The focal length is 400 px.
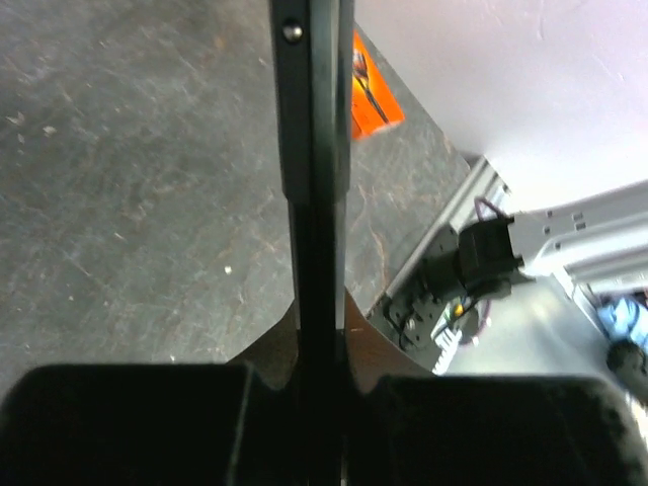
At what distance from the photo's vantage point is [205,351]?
0.365m

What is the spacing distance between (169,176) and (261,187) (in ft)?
0.329

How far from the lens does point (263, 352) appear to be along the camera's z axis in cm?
8.6

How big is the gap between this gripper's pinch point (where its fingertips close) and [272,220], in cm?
31.0

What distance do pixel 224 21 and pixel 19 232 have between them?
351 millimetres

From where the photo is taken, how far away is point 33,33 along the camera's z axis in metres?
0.372

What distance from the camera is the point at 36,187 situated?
0.333 metres

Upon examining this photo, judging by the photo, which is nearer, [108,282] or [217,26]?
[108,282]

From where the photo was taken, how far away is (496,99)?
651 mm

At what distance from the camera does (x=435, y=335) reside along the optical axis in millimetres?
519

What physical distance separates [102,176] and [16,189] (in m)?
0.066

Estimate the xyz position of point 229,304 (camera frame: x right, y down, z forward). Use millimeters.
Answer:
(-99, 59, 391)

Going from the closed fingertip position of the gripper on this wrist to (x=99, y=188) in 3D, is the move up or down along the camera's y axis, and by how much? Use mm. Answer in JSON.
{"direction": "up", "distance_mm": 70}

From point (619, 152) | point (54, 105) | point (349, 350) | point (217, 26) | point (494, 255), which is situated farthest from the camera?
point (619, 152)

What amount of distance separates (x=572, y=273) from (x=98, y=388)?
86.3cm

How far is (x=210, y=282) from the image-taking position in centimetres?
38.8

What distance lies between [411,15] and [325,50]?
26.99 inches

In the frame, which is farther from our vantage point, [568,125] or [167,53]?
[568,125]

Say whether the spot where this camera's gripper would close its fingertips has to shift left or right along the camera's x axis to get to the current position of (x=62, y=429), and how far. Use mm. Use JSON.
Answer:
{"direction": "left", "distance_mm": 19}

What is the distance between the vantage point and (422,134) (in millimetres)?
653

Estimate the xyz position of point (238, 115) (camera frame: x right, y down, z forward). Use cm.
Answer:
(-10.9, -15.2, 46.8)

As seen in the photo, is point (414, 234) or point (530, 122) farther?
point (530, 122)

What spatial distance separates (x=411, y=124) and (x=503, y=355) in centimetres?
38.7

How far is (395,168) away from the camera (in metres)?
0.589

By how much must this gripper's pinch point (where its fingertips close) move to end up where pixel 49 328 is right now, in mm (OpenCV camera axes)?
(-219, 47, 159)

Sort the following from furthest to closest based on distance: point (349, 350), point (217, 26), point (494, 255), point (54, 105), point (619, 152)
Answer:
1. point (619, 152)
2. point (217, 26)
3. point (494, 255)
4. point (54, 105)
5. point (349, 350)

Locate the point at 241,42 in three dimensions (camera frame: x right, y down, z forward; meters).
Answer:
(-0.114, -0.261, 0.508)
